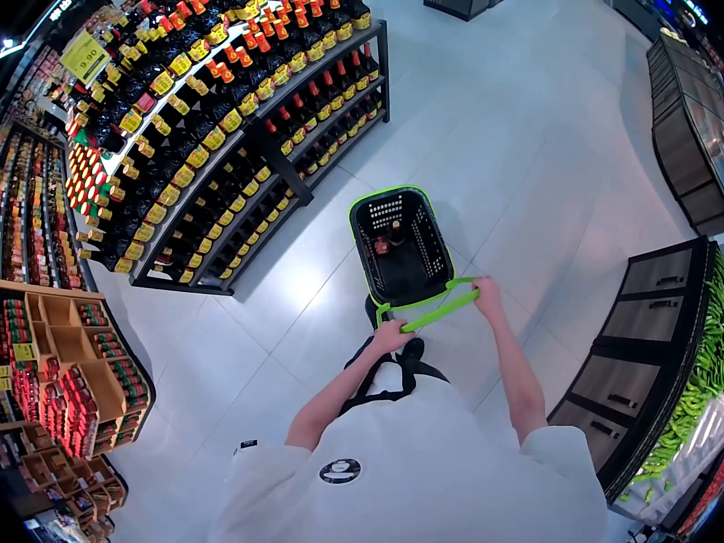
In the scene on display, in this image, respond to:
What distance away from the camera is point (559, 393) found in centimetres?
143.8

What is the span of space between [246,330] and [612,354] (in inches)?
98.76

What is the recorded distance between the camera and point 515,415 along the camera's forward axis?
1.292ft

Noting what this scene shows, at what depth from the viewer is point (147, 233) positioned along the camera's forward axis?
31.90 inches

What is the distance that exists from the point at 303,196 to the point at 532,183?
1.635 m

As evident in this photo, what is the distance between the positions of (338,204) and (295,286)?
576 millimetres

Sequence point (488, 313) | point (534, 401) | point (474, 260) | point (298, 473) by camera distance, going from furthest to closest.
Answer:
point (474, 260) → point (488, 313) → point (534, 401) → point (298, 473)

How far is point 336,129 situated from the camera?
1461 millimetres

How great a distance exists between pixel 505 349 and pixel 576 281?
1618 mm

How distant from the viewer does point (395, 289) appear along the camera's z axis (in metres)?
1.488

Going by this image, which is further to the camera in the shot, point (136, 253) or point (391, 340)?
point (136, 253)

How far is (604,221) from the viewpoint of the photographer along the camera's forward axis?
1387mm

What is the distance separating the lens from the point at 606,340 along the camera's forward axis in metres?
1.349

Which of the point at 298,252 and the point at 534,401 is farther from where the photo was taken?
the point at 298,252

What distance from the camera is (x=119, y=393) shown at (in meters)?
1.317

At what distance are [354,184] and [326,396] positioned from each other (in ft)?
5.051

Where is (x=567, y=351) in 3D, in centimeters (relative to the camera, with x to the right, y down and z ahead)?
(146.9, 58.1, 151.9)

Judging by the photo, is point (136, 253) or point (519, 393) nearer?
point (519, 393)

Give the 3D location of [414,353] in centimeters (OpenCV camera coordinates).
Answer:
(30.4, 47.0, 153.1)

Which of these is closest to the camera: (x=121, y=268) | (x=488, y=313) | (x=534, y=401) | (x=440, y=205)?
(x=534, y=401)

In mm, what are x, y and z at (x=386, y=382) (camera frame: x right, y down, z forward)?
(52, 234, 552)

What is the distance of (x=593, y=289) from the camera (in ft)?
4.929

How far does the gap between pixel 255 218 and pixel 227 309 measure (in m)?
0.691
